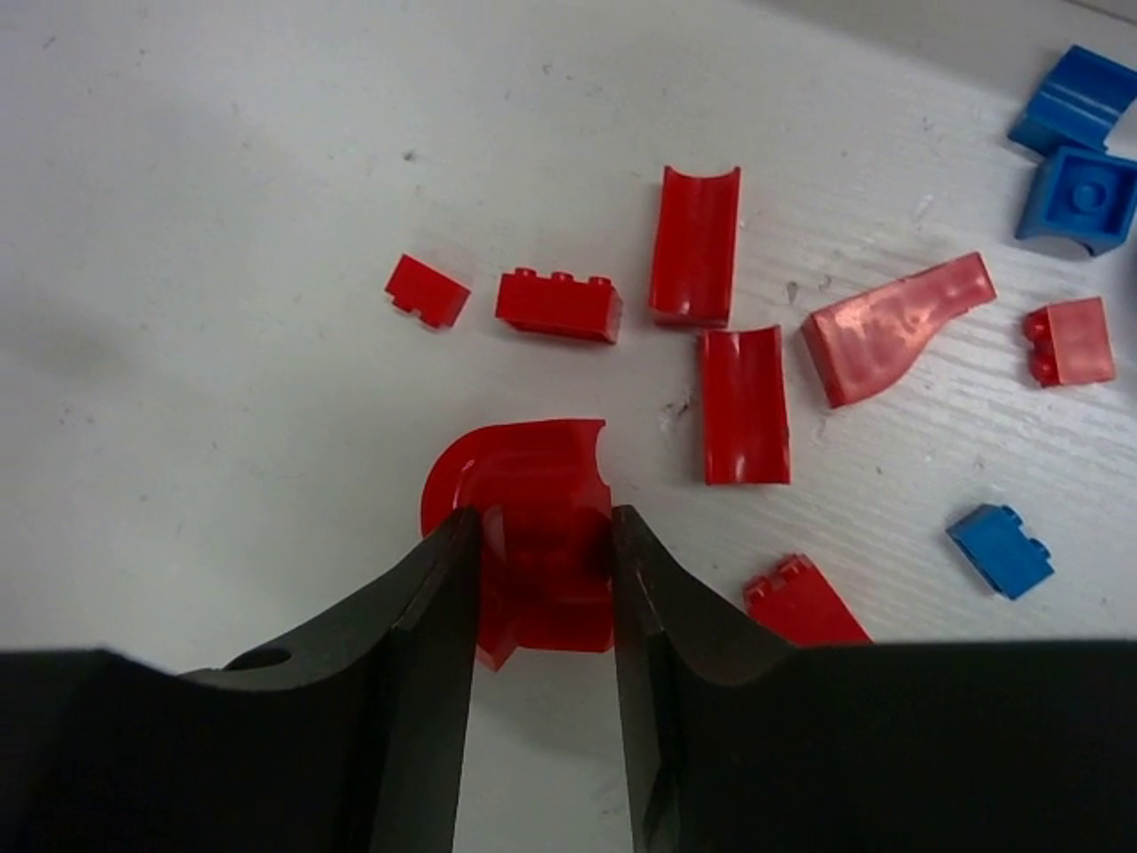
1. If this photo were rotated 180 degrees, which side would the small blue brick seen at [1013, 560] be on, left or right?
left
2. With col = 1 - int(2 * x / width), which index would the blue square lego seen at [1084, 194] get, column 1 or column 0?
column 0
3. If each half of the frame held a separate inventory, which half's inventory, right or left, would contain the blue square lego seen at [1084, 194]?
right
